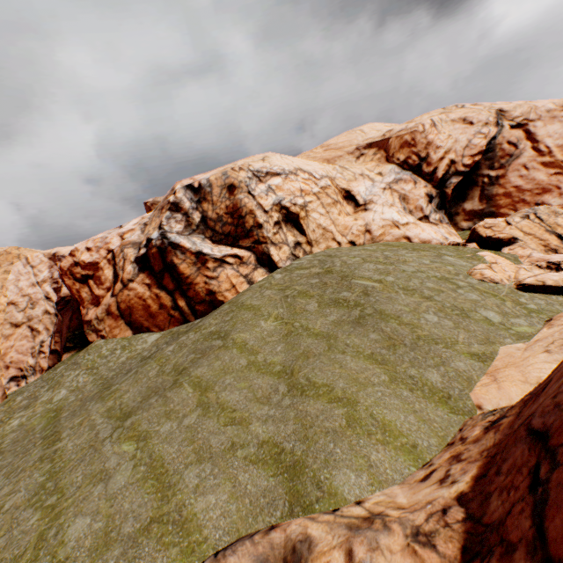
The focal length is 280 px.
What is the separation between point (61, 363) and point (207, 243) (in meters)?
20.5

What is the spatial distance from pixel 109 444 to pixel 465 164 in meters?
41.8

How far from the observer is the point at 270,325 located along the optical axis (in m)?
17.6

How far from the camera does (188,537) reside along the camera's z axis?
303 inches

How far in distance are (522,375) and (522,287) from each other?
8.96m

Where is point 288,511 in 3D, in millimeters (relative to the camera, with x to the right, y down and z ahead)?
(183, 6381, 7809)

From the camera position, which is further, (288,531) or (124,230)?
(124,230)

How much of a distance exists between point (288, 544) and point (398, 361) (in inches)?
325

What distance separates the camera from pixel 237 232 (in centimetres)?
2680

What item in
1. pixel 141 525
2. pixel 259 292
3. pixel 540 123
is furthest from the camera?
pixel 540 123

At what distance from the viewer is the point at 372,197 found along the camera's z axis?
33.0m

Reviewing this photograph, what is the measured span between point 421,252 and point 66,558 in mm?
26428

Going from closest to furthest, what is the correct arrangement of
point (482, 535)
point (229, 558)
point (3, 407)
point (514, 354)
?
point (482, 535)
point (229, 558)
point (514, 354)
point (3, 407)

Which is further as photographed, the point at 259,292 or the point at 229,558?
the point at 259,292

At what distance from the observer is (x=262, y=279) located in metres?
24.7

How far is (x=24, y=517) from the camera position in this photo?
10180mm

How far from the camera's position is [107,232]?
104 feet

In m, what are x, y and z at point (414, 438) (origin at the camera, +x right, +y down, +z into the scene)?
(4.35, 5.12, 9.18)

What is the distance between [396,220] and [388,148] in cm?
1205

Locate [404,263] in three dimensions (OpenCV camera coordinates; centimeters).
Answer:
(921, -135, 2112)

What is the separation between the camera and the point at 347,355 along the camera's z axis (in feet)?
43.7

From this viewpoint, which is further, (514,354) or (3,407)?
(3,407)

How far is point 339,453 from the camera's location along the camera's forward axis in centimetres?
869
